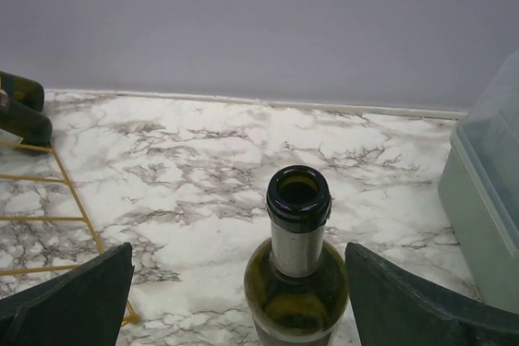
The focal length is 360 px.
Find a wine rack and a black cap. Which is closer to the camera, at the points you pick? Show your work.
Wine rack: at (132, 316), depth ≈ 43.1 cm
Black cap: at (298, 195), depth ≈ 16.3 cm
Depths: 16.3 < 43.1
Closer to the camera: black cap
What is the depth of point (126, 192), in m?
0.543
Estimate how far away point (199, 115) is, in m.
0.619
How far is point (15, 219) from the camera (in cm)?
53.5
